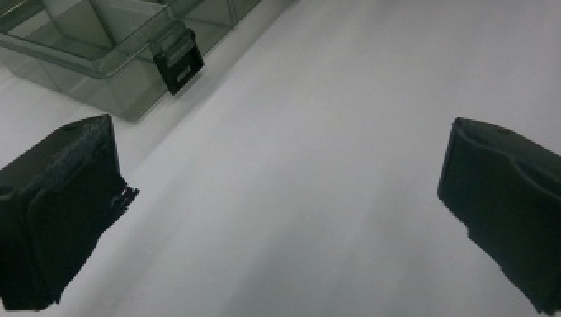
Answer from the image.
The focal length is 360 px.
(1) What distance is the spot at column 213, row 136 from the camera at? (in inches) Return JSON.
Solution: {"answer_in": 6.9}
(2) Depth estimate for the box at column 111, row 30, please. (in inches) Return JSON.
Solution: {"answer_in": 8.4}
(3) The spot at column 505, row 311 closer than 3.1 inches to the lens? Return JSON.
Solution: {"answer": false}
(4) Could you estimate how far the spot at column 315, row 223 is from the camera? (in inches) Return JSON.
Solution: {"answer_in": 5.5}
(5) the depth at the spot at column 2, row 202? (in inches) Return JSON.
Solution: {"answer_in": 2.3}
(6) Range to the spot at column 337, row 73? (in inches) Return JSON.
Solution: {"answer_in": 7.7}
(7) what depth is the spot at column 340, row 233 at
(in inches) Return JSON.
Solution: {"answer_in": 5.4}
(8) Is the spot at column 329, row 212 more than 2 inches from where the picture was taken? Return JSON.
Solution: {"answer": true}
